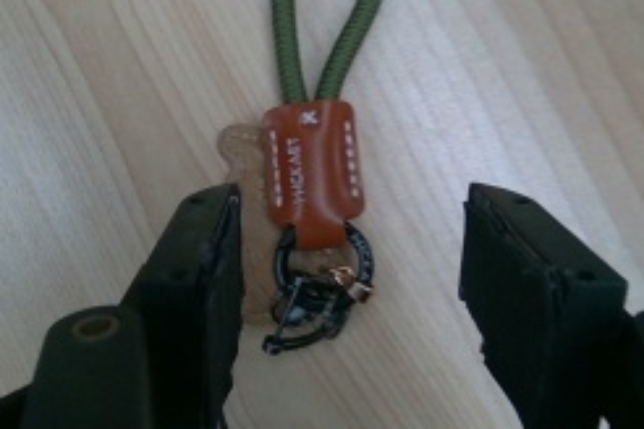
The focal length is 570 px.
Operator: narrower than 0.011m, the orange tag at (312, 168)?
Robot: no
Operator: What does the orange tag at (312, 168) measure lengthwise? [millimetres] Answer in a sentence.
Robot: Measured along its longest side, the orange tag at (312, 168) is about 40mm.
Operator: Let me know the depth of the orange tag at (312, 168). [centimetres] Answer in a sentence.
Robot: In camera coordinates, the orange tag at (312, 168) has a depth of 15.3cm.
